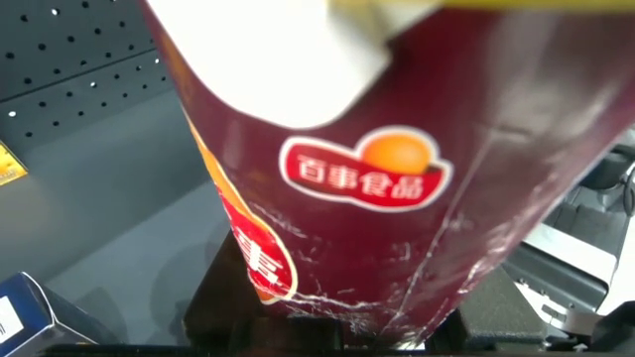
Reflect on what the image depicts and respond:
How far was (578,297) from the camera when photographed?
42.7 centimetres

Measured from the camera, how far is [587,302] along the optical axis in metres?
0.423

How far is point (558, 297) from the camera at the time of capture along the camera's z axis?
17.08 inches

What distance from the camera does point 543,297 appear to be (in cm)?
43.4
